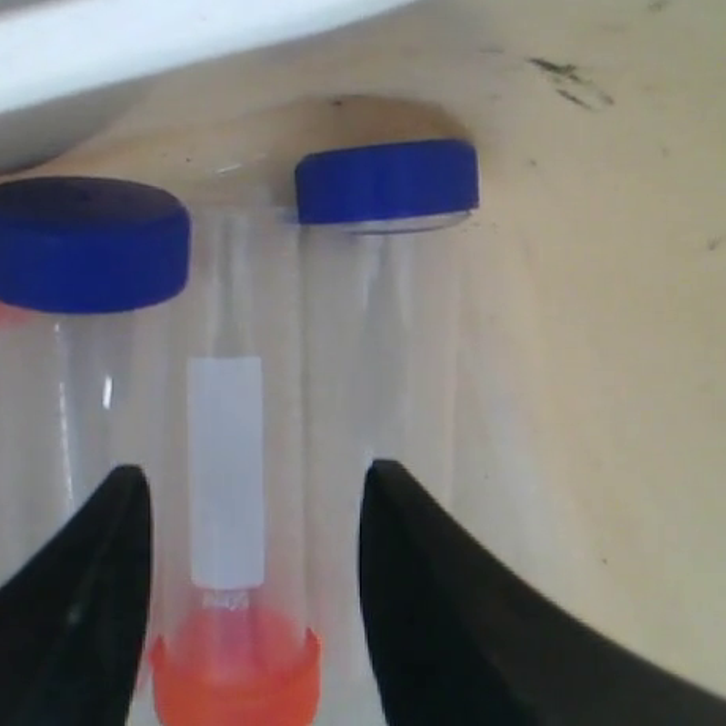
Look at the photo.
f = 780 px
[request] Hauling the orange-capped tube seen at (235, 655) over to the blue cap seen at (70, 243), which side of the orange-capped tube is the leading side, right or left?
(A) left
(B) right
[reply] A
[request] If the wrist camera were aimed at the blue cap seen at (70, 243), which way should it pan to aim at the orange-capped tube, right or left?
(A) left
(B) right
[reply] B
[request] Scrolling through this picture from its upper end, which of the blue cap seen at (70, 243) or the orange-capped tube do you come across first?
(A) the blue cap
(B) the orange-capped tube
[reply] A
